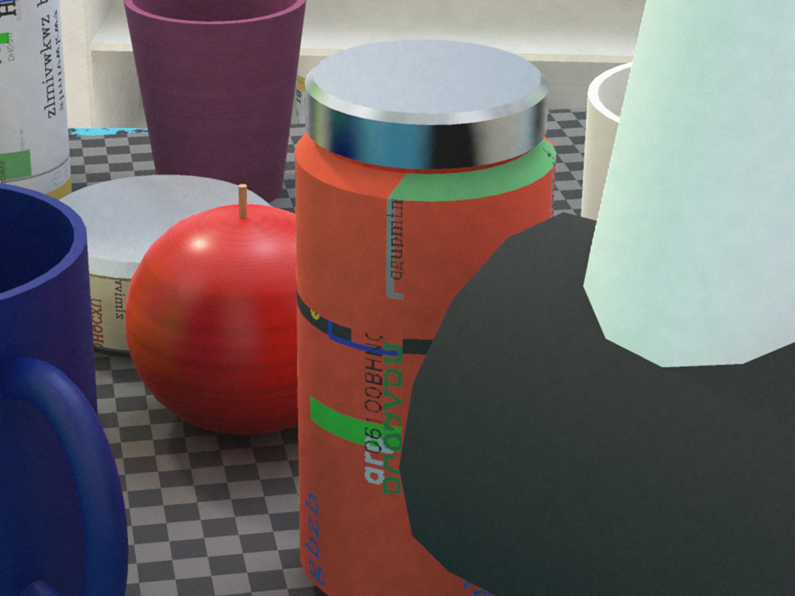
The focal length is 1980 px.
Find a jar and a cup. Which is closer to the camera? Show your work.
Jar: at (390, 272), depth: about 47.1 cm
Cup: at (218, 86), depth: about 74.1 cm
Compare the depths: 47.1 < 74.1
Closer to the camera: jar
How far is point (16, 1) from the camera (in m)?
0.683
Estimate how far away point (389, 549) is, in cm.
50.5
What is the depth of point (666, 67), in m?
0.367
